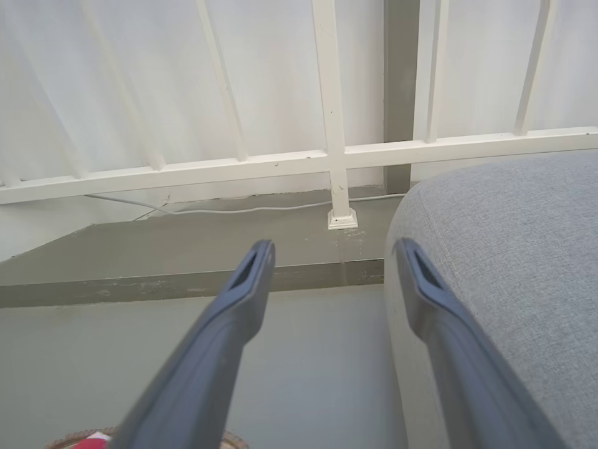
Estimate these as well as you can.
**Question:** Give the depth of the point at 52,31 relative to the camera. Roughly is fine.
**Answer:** 0.75 meters

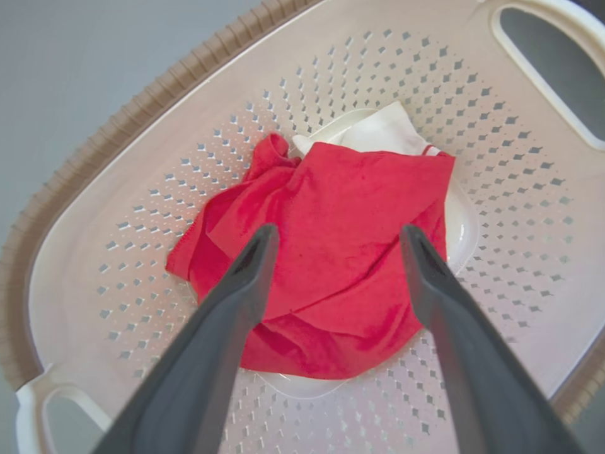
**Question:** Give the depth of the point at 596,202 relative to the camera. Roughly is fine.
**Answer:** 0.15 meters

